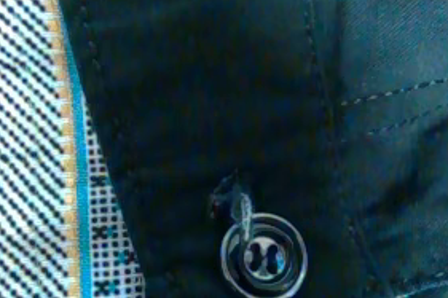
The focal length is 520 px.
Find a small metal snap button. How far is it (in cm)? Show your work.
Location: (265, 262)
Endpoints: (220, 258), (306, 258)
Apparent size = 306 − 220 = 86 px
Physical size ≈ 1.6 cm
Depth = focal length × physical size ÷ apparent size = 520 × 1.6 ÷ 86 = 9.7 cm
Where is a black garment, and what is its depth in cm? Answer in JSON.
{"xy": [445, 70], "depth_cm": 10.5}
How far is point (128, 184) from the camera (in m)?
0.09
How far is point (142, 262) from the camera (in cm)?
9.2
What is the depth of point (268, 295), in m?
0.09
